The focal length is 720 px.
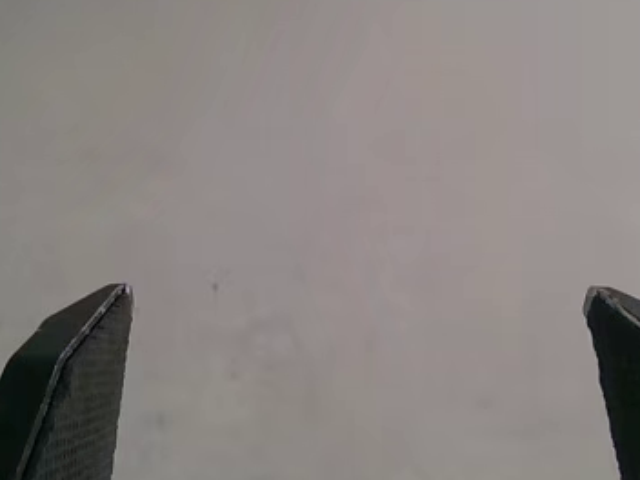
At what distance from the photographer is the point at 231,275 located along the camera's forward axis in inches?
8.51

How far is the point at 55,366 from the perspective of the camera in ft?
0.258

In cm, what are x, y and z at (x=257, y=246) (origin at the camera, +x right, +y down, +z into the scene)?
(-1.9, 0.2, 22.4)

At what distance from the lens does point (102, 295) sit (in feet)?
0.336

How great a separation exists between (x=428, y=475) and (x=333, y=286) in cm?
6.1

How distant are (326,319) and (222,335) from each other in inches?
1.18

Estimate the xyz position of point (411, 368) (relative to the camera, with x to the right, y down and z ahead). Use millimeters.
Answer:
(25, 35, 200)

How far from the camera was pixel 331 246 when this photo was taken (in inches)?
8.89

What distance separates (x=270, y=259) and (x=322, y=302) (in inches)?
0.86

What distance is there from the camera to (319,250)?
0.225 meters

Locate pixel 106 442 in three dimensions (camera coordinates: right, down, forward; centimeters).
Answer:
(-2.7, 2.5, 9.0)

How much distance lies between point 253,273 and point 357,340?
3.7cm

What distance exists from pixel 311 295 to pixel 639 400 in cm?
12.9

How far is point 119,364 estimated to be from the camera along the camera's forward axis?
98mm

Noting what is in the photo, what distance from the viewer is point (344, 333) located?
20.7 cm

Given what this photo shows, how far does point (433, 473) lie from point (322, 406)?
0.107 feet

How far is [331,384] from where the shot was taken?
0.197 metres

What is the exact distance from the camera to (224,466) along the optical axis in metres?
0.183
